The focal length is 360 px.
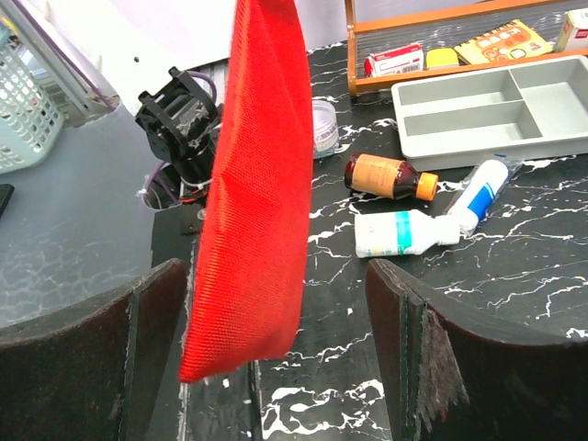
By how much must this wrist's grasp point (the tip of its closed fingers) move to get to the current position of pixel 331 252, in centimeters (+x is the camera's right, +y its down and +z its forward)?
(4.9, 1.5, 25.3)

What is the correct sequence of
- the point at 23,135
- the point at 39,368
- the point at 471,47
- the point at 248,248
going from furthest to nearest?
the point at 23,135
the point at 471,47
the point at 248,248
the point at 39,368

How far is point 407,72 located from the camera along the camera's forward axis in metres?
0.531

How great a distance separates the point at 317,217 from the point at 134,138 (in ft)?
1.293

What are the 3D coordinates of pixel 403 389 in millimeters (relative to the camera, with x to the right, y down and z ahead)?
(31, 47, 103)

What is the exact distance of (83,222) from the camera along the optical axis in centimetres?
53.2

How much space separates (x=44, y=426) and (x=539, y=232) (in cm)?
41.7

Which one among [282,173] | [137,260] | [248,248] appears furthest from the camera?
[137,260]

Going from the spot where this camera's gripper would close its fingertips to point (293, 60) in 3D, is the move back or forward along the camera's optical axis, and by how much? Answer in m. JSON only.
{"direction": "forward", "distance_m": 0.030}

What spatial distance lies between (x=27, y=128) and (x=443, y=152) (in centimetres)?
67.2

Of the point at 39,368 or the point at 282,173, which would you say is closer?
the point at 39,368

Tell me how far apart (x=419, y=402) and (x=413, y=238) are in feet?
0.885

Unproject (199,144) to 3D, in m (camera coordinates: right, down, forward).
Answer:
(-0.117, -0.097, 0.444)

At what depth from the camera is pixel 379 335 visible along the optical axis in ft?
0.416

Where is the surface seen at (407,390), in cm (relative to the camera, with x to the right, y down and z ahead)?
(3.1, 4.6, 10.0)

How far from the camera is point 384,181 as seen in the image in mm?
397

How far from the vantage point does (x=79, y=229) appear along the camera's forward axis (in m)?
0.525

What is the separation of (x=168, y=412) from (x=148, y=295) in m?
0.289

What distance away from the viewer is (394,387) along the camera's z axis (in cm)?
11.1

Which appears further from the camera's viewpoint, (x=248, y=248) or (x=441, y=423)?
(x=248, y=248)

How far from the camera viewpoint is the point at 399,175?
1.285ft

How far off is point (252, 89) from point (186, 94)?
0.305 m

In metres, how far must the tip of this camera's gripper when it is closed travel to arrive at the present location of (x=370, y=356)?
0.221

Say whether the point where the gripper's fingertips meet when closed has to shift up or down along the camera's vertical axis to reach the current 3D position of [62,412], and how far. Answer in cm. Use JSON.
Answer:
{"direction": "down", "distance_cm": 1.9}

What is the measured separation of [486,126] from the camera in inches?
17.95

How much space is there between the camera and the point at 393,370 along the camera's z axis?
0.112 m

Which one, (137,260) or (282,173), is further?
(137,260)
